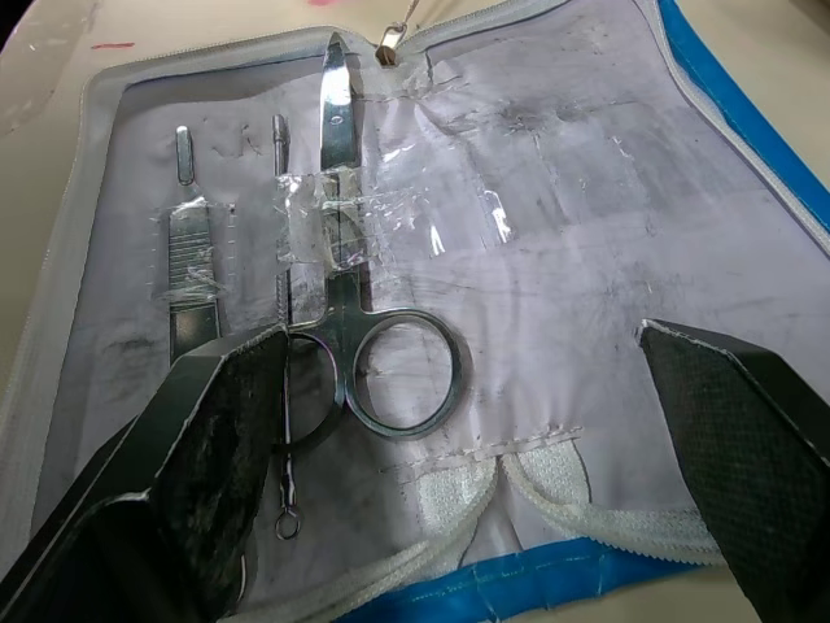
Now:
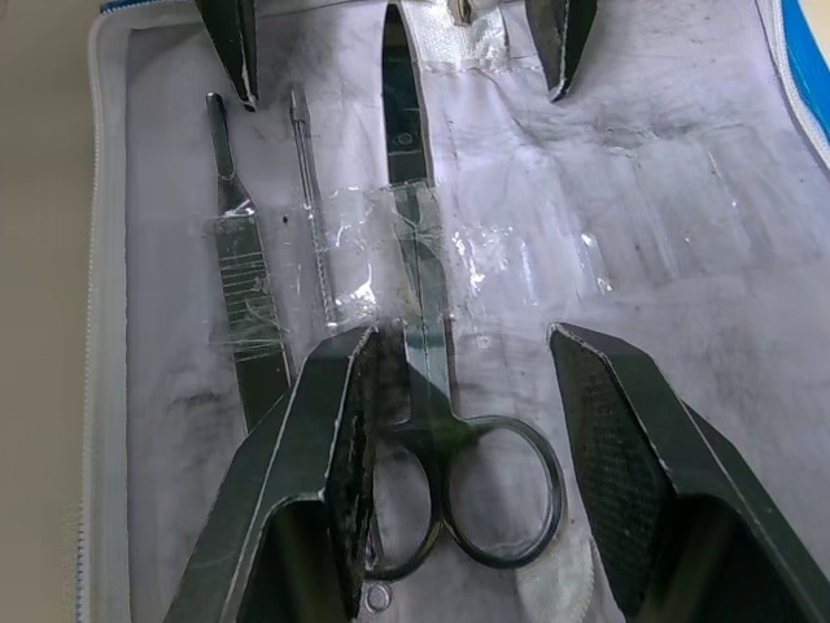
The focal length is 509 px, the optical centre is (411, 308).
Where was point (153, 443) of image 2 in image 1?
[87, 378]
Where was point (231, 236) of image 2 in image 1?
[183, 221]
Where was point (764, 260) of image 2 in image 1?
[667, 204]
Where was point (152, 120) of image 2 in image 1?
[130, 146]
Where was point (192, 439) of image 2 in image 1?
[122, 374]
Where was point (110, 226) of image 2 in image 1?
[83, 219]
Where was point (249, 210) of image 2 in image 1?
[201, 203]
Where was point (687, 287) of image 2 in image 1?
[590, 229]
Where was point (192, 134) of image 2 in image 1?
[161, 153]
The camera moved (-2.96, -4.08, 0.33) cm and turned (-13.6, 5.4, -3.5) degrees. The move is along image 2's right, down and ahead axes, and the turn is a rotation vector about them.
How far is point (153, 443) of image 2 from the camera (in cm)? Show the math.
Same point in image 1: (87, 378)
Lens distortion: small
With the camera's turn undone = (87, 378) rotated by (13.6, -5.4, 3.5) degrees = (15, 234)
Parallax in y = 234 - 443 = -209 px
Pixels from centre = 234 - 308 = -74 px
Depth = (focal length * move down - pixels from centre * move ahead) / parallax = (509 * (-4.08) - (-74) * 0.33) / (-209) = (-2076.72 - (-24.42)) / (-209) = -2052.3 / (-209) = 9.8 cm
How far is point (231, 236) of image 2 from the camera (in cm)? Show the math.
Same point in image 1: (183, 221)
Lens distortion: small
With the camera's turn undone = (183, 221) rotated by (13.6, -5.4, 3.5) degrees = (112, 63)
Parallax in y = 63 - 236 = -173 px
Pixels from centre = 63 - 308 = -245 px
Depth = (focal length * move down - pixels from centre * move ahead) / parallax = (509 * (-4.08) - (-245) * 0.33) / (-173) = (-2076.72 - (-80.85)) / (-173) = -1995.87 / (-173) = 11.5 cm
